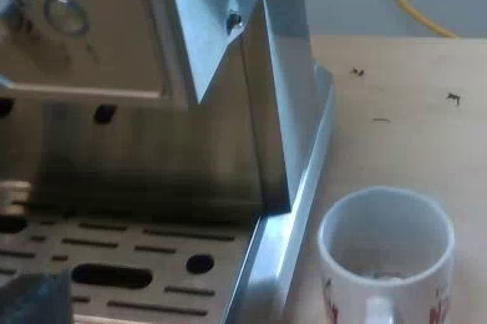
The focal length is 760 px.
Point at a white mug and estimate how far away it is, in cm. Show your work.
Pixel: (385, 256)
Opposite edges: (324, 299), (450, 299)
Size in the image = 450 - 324 = 126 px
True size ≈ 7.6 cm
Depth = focal length · true size / size in the image = 760 · 7.6 / 126 = 45.8 cm
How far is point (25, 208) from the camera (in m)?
0.563
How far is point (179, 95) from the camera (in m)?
0.350
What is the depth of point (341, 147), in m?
0.671
